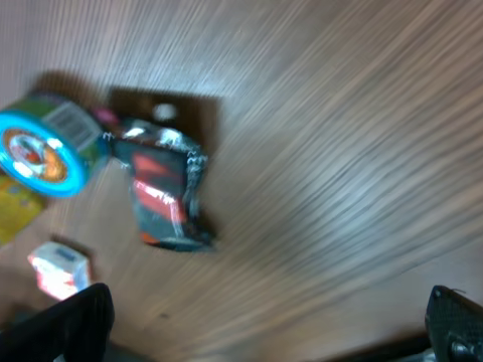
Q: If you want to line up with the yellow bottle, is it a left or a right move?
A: left
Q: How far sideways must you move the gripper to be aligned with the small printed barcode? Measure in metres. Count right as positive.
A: -0.14
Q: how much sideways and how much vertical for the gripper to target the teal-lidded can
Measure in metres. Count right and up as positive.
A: [-0.15, +0.00]
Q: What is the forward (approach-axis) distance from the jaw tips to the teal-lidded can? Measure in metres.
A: 0.13
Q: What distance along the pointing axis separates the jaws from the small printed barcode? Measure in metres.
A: 0.14
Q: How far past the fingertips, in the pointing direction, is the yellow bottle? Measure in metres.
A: 0.17
